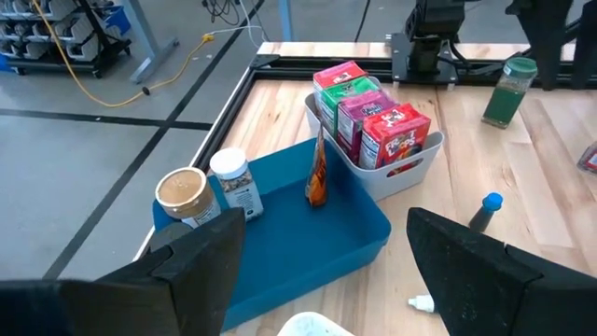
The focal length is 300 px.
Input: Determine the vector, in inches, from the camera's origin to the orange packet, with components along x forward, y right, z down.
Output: (16.5, 0.8, 1.0)
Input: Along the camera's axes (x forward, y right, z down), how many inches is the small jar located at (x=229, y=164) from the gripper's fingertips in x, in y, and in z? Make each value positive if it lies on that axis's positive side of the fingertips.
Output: (10.1, -3.8, -1.0)
